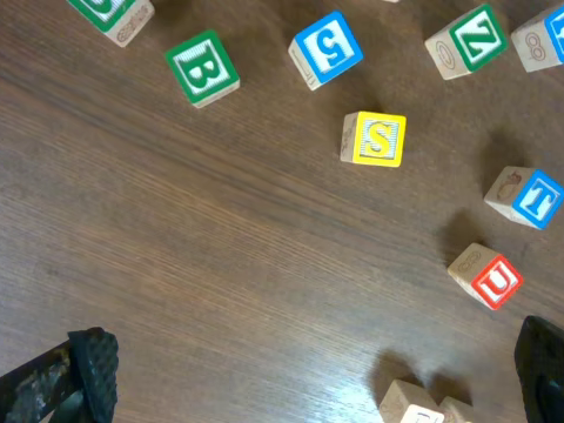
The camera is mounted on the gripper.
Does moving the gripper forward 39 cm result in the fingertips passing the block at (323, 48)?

yes

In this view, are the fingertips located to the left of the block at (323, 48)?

yes

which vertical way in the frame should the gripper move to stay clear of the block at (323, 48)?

down

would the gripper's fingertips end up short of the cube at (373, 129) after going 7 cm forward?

yes

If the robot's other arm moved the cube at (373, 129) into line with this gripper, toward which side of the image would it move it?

left

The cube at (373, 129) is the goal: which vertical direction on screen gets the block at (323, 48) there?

down

